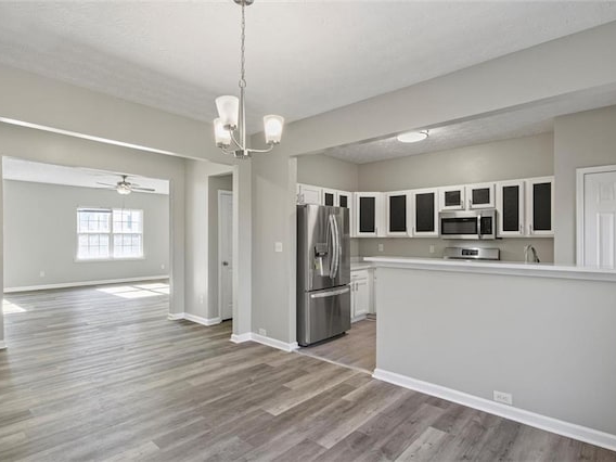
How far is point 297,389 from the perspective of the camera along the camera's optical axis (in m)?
3.20

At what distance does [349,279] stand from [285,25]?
3.57 meters

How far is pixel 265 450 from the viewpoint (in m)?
2.28

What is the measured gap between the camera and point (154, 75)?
3086mm

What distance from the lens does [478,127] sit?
4.62m

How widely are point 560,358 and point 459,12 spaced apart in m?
2.50

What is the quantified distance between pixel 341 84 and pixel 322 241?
203 centimetres

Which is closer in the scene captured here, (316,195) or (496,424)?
(496,424)

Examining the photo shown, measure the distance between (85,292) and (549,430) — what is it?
9.49m

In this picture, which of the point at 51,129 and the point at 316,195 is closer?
the point at 51,129

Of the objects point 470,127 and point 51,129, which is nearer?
point 51,129

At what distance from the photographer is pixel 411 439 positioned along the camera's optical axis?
2.43 m

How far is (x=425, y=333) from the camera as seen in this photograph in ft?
10.5

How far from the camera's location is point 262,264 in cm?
465

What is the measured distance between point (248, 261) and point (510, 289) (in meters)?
3.12

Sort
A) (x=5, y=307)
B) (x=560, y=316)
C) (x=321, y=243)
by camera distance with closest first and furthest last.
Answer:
(x=560, y=316) → (x=321, y=243) → (x=5, y=307)

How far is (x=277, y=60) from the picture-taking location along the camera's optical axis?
2.86 metres

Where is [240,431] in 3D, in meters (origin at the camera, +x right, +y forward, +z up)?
(-0.50, 2.51, -1.46)

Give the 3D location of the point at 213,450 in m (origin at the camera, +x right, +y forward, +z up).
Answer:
(-0.63, 2.27, -1.45)

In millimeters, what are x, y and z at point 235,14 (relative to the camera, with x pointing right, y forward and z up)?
(-474, 2251, 1416)

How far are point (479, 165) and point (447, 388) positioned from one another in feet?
12.2

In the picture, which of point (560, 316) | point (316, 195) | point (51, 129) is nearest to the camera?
point (560, 316)

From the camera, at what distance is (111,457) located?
2166 mm
